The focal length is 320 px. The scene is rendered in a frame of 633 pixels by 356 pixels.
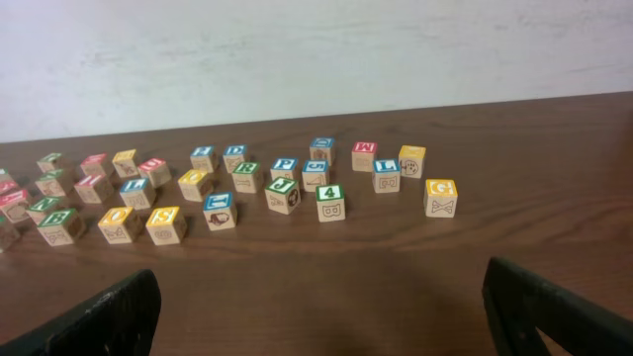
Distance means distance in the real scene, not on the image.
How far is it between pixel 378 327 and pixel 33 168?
0.64m

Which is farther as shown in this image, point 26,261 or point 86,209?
point 86,209

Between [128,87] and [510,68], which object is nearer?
[510,68]

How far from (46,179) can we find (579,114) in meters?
0.82

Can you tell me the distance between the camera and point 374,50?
1.798 feet

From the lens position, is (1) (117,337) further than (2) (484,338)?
No

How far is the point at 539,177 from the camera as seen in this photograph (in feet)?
1.28

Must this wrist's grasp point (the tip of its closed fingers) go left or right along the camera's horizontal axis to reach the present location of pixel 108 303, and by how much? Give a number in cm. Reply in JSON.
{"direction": "left", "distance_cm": 4.7}

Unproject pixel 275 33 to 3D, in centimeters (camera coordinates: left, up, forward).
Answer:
(6.4, 24.1, 53.9)

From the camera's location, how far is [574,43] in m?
0.52

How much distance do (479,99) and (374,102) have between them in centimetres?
19.1

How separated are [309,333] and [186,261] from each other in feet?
0.52

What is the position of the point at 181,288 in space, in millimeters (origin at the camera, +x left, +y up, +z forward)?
(127, -108, 307)

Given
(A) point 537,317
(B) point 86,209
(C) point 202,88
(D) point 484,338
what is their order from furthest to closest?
(C) point 202,88 → (B) point 86,209 → (D) point 484,338 → (A) point 537,317

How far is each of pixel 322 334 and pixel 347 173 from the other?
23.3cm

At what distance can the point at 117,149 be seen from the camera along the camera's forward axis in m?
0.59

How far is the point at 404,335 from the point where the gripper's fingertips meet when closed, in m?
0.19

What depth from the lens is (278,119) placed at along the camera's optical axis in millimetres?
627

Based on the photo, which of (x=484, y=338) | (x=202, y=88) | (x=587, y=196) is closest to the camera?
(x=484, y=338)

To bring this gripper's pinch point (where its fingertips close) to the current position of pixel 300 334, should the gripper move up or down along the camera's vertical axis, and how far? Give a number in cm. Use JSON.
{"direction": "down", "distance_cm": 9.2}

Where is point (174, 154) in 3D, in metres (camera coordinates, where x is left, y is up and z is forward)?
(0.236, 0.037, 0.546)

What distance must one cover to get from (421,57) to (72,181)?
1.966 feet

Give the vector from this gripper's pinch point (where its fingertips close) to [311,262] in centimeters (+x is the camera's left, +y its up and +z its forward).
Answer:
(0.2, -5.0, 22.3)

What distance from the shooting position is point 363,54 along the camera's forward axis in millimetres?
552

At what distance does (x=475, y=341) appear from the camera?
237 millimetres

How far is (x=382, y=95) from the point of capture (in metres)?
0.59

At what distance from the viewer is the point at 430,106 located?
59.7 cm
